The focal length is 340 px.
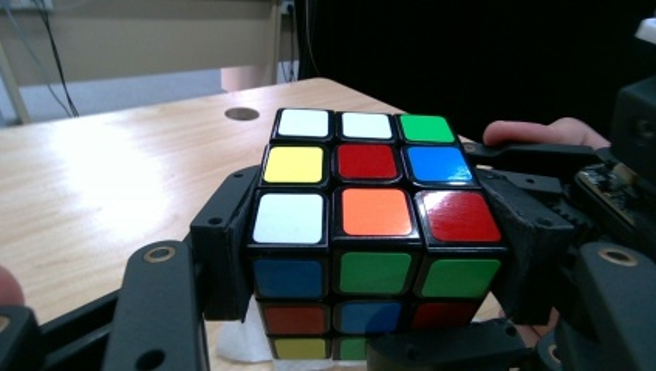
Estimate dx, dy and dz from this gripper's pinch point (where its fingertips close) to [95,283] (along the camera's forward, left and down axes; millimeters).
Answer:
(112, 167, 59)

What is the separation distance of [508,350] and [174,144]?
1.266 feet

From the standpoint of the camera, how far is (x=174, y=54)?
1.500 metres

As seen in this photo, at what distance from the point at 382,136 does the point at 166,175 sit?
30.6cm

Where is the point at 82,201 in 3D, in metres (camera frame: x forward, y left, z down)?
(0.291, 0.214, 0.014)

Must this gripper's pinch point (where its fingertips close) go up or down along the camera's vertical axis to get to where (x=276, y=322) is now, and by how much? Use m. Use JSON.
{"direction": "down", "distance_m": 0.029}

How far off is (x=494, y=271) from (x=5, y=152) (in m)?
0.449

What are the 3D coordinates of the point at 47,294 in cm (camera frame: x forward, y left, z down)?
(21.5, 18.1, 7.0)

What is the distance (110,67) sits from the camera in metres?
1.352

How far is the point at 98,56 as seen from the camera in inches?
51.38

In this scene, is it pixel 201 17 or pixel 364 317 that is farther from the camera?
pixel 201 17

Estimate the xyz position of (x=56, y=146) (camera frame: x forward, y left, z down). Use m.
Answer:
(0.356, 0.290, -0.042)

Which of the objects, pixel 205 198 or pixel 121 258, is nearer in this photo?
pixel 121 258

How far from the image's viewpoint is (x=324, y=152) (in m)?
0.086

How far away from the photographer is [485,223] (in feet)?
0.239

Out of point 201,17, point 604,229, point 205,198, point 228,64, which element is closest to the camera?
point 604,229

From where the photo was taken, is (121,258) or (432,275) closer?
(432,275)

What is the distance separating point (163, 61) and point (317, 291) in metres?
1.682

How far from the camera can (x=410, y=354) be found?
90 millimetres

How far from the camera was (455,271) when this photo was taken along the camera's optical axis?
2.89 inches

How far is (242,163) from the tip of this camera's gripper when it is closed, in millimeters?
287

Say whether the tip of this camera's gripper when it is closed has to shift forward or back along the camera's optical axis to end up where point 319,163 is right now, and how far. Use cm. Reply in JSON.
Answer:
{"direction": "back", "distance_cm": 3.0}

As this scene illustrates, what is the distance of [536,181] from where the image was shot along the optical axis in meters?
0.135

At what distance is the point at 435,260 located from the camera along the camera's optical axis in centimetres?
7.1

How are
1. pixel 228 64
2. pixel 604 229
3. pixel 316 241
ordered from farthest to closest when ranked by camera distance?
pixel 228 64 → pixel 604 229 → pixel 316 241

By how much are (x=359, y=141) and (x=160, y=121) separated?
1.377 feet

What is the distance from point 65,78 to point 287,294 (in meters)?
1.608
